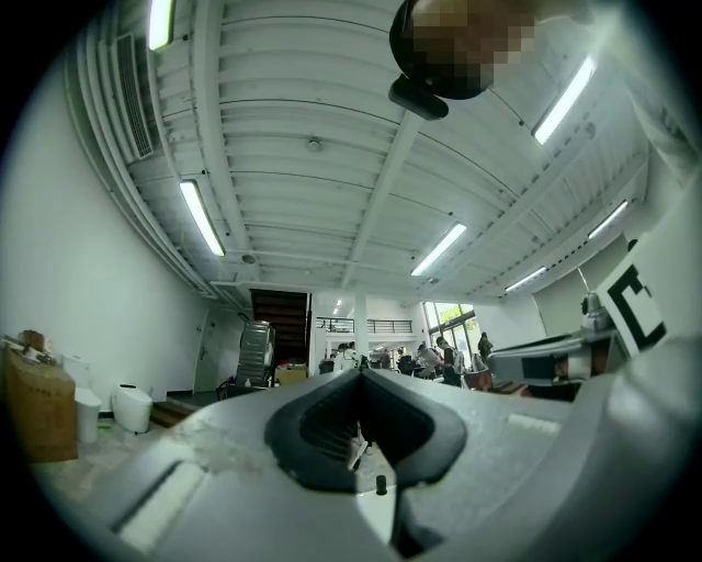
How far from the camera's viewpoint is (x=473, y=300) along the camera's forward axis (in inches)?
164.75

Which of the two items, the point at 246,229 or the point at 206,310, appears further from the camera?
the point at 206,310

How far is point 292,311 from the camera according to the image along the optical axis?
11.756 feet

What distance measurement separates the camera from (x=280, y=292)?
3368 mm

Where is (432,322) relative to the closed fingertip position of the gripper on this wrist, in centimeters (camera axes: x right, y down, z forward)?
(305.8, 142.7, 607.8)

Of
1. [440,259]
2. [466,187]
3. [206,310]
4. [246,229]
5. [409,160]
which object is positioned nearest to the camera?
[409,160]

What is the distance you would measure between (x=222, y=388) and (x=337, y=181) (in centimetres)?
413.2

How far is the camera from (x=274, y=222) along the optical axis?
6.326ft

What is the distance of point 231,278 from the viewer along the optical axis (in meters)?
2.80

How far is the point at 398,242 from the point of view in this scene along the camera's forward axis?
237.6cm

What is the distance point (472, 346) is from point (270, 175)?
7481 mm

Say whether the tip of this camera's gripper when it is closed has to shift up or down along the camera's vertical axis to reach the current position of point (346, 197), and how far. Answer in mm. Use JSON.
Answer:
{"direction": "up", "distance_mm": 1034}

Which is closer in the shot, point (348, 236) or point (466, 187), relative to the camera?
point (466, 187)

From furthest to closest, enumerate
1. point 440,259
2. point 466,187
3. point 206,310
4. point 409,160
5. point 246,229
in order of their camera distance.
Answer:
point 206,310 > point 440,259 > point 246,229 > point 466,187 > point 409,160

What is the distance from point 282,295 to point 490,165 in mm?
4026

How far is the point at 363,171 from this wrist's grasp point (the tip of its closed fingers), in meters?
1.79

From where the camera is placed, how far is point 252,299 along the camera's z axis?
315.1 centimetres

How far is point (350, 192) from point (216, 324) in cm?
440.6

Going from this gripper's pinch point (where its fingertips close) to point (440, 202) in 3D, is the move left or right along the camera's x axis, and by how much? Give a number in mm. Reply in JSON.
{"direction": "right", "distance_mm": 1007}

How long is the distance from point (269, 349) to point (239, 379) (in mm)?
726

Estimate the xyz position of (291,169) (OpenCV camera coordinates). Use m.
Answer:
(-0.637, -1.138, 1.367)

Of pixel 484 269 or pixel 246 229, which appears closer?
pixel 246 229

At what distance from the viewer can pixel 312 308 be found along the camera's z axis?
3586 mm

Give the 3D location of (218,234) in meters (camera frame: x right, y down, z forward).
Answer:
(-1.991, -0.740, 1.936)

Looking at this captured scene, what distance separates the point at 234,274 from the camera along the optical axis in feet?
9.19

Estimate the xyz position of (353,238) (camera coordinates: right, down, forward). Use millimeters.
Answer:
(-33, -664, 2300)

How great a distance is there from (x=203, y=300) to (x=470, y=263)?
5.78m
